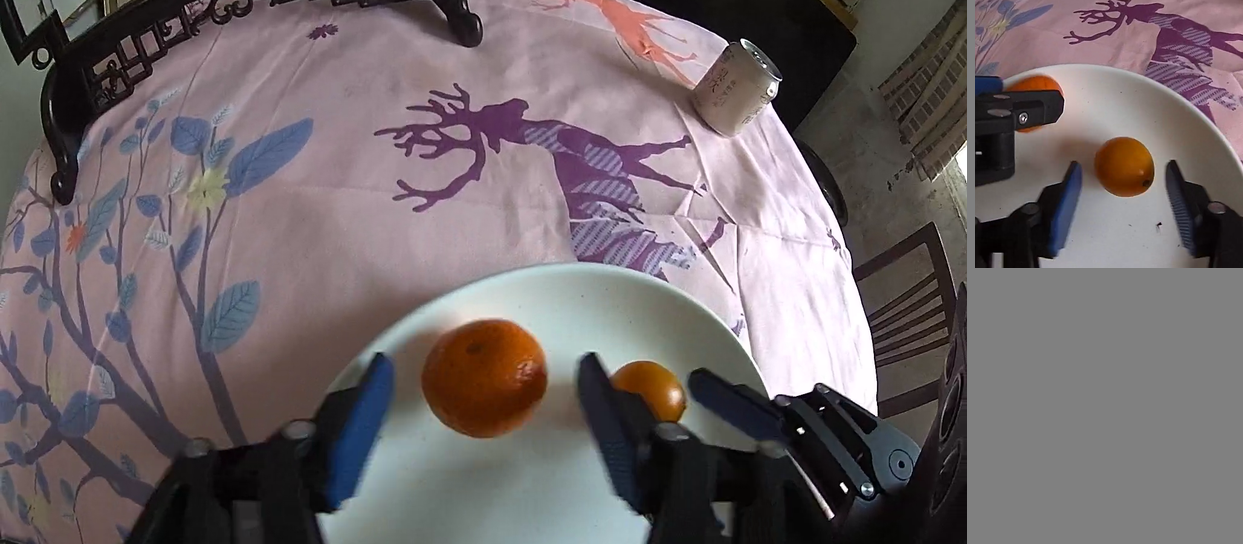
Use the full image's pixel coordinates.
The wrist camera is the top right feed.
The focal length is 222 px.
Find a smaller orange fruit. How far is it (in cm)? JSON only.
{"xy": [1125, 166], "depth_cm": 11.2}
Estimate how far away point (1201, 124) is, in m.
0.133
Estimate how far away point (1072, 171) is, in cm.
10.6
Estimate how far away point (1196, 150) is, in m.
0.133
